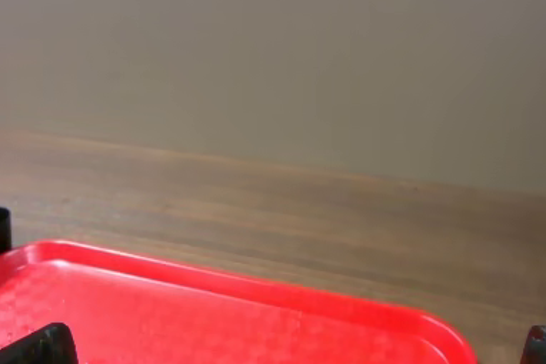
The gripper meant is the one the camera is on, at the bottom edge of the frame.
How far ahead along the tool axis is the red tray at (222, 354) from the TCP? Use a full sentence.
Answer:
Projected onto the approach axis, the distance from the fingertips to the red tray comes to 17.8 centimetres.
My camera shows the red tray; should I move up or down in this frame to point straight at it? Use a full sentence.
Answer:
Per the wrist feed, pointing the jaws at the red tray needs a move down.
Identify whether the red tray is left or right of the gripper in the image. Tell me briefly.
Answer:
Measured against the claw, the red tray lies left.
